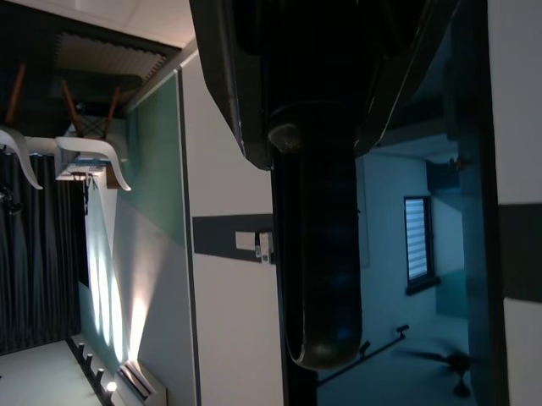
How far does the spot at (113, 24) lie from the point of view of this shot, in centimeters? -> 113.3
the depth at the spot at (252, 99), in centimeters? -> 6.8
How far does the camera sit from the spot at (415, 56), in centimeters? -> 6.3
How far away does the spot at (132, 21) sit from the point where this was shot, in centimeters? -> 112.7
